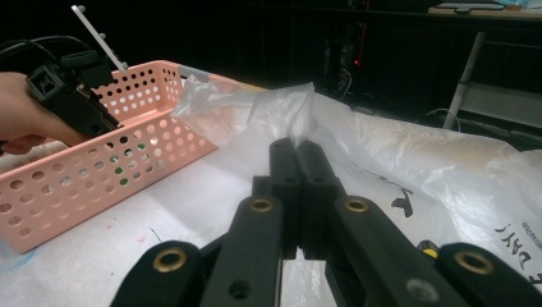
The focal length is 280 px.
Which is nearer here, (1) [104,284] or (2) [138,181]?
(1) [104,284]

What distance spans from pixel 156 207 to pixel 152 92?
27.2 cm

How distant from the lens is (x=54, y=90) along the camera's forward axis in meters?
0.268

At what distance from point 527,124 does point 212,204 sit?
1626 millimetres

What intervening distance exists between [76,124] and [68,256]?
0.424ft

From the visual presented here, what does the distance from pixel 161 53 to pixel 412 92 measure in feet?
4.530

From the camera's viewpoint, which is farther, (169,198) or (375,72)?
(375,72)

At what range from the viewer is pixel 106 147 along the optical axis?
10.62 inches

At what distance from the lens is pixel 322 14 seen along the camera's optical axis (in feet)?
3.531

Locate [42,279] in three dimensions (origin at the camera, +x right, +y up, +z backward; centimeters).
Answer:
(-18.9, -10.5, -22.9)

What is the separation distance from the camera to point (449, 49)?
139.8 centimetres

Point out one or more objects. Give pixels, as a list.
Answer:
- clear plastic bag [384,147]

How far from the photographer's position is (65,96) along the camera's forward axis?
0.273 meters

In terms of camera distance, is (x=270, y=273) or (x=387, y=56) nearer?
(x=270, y=273)

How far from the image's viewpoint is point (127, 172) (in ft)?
0.967

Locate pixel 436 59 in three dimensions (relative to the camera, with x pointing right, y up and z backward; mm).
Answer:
(882, 499, -1467)

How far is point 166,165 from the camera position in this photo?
0.331 meters

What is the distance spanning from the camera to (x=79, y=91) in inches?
11.35
